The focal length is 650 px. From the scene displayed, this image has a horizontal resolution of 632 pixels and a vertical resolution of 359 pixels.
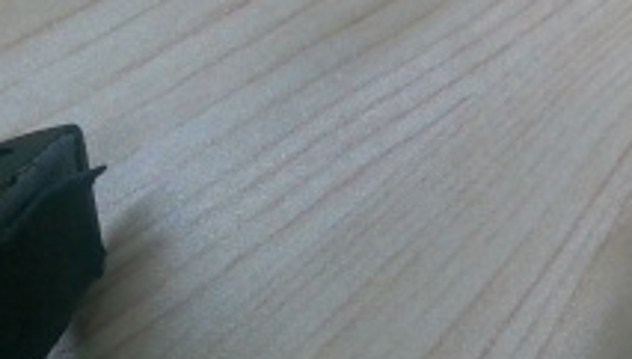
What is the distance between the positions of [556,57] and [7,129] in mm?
95

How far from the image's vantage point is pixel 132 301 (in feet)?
0.33

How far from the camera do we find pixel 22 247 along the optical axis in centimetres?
7.2

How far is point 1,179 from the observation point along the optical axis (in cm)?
7.3

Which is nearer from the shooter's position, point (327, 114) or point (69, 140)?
point (69, 140)

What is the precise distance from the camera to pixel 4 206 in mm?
70

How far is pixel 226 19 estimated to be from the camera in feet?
0.38

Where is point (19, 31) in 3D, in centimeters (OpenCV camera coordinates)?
(-5.2, -2.6, 11.7)

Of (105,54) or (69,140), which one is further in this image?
(105,54)

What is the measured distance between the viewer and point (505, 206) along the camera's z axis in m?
0.10

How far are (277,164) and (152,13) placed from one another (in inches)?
1.45

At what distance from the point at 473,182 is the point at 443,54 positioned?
2.4cm

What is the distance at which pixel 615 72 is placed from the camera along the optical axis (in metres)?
0.11

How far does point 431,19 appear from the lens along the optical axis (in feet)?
0.38

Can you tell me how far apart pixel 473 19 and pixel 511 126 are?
0.02 metres

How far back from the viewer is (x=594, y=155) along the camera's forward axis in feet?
0.34

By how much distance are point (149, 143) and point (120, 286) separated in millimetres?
24

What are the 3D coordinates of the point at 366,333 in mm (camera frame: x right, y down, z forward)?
(8, 23, 98)

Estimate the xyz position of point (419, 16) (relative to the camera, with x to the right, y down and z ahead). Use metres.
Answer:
(0.019, -0.030, 0.115)

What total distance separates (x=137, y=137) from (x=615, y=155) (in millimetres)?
80
